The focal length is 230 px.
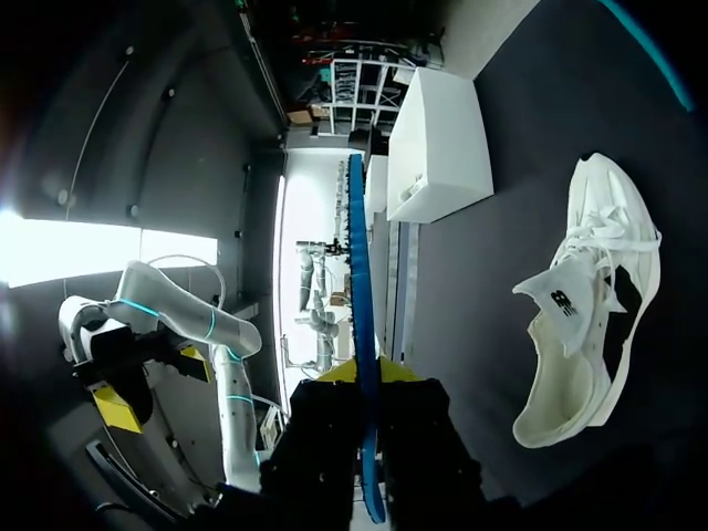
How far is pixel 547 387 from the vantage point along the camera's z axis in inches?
6.18

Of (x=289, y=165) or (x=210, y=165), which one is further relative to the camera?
(x=289, y=165)

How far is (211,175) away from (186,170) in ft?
2.35

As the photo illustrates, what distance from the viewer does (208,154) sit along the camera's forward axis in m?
2.72

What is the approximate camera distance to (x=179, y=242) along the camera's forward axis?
4.882ft

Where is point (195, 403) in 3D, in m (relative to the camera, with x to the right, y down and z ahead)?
(-2.747, 2.050, 2.416)

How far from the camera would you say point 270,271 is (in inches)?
184.08

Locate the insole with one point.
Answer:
(360,321)

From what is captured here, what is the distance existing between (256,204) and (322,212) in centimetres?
153.6

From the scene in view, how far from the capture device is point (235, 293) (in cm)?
429.4

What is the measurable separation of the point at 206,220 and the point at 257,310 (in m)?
2.30

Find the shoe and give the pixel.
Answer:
[586,310]

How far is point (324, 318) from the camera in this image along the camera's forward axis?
1.64 meters

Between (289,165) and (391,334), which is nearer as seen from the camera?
(391,334)

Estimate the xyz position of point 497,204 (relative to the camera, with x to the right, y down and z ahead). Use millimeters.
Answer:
(234, -126, 372)

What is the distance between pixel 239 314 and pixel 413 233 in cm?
401.3

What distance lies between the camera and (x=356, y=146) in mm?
4056

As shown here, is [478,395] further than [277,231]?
No

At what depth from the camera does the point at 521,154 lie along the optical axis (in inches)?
11.22
